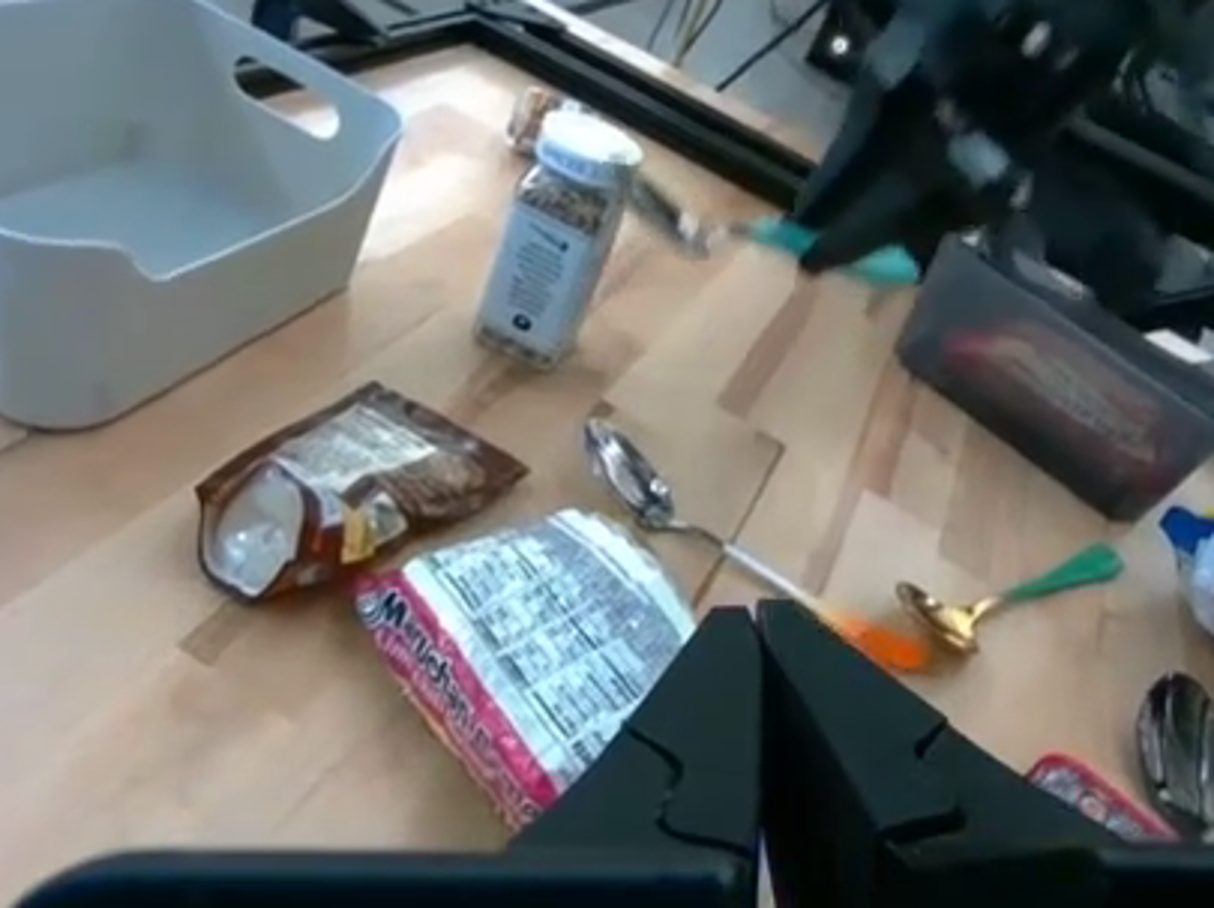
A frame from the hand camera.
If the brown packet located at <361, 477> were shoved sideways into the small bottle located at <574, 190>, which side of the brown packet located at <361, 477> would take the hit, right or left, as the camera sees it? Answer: Right.
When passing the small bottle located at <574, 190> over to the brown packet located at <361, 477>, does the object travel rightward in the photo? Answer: No.
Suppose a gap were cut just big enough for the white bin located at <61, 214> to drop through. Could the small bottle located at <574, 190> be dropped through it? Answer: Yes.
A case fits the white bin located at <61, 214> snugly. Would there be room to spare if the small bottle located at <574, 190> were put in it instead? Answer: Yes.
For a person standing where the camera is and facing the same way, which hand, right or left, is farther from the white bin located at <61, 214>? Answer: Right.
